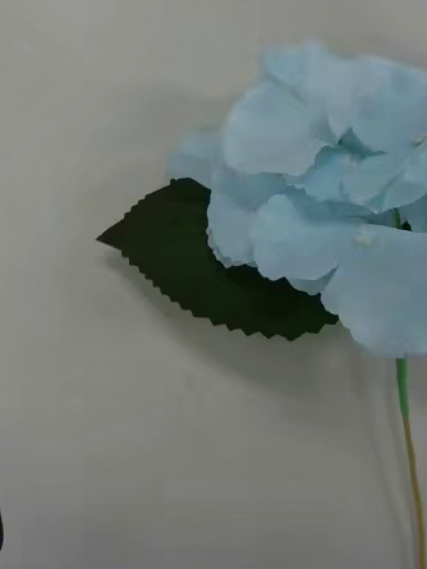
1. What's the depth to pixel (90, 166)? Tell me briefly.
I'd estimate 20.3 centimeters.
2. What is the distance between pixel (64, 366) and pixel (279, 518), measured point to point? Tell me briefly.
approx 11.3 centimeters
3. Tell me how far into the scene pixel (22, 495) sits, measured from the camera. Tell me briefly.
It's 20.3 centimeters away.
